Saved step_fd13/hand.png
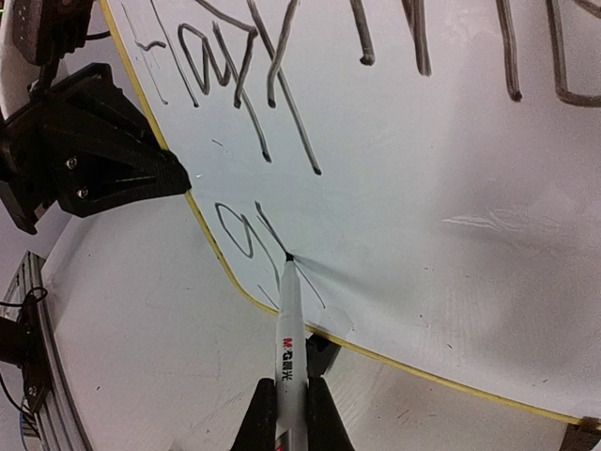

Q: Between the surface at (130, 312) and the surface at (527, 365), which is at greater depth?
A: surface at (130, 312)
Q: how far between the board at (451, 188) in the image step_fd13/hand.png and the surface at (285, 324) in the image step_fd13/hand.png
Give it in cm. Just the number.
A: 6.9
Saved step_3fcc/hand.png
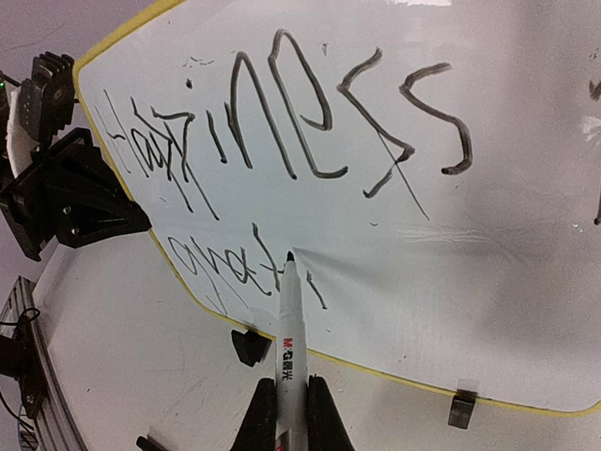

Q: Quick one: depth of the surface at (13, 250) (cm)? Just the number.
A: 45.8
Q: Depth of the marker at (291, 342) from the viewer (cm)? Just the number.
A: 10.0
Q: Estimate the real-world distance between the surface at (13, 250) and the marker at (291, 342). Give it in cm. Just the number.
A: 64.3
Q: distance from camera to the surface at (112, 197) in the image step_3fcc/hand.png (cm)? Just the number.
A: 19.3
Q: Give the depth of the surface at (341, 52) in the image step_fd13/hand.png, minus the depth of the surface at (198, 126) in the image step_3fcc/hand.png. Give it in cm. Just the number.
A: -5.5
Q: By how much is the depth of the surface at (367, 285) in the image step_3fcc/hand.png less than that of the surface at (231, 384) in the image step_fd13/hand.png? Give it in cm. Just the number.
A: 7.7
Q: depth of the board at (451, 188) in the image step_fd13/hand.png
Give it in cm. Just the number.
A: 7.3
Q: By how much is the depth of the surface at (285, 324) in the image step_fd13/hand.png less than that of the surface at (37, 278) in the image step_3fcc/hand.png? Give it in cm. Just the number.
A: 40.4
